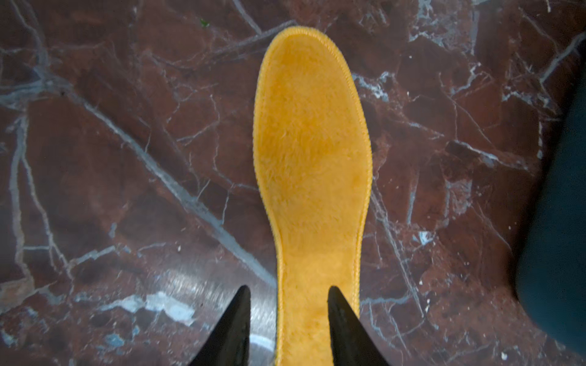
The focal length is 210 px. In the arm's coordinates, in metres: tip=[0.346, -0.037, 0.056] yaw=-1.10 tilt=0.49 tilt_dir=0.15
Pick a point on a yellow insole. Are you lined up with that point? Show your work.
Yellow insole: pixel (312, 142)
Spot straight below the gripper: (281, 263)
Gap right in the image ≈ 0.019 m
Gap up in the image ≈ 0.073 m
Image right, in the arm's axes = (cos(yaw), sin(yaw)) = (cos(-1.10), sin(-1.10)) = (0.454, -0.891)
Image up, in the arm's axes = (-sin(yaw), cos(yaw)) = (0.891, 0.454)
Move = gap right × image right + gap up × image up = 0.019 × (0.454, -0.891) + 0.073 × (0.891, 0.454) = (0.074, 0.016) m
New position = tip + move = (0.346, -0.037) + (0.074, 0.016) = (0.420, -0.021) m
Length of the move = √(0.074² + 0.016²) = 0.076 m
Lined up (within 0.02 m)? 0.076 ≥ 0.02, so no
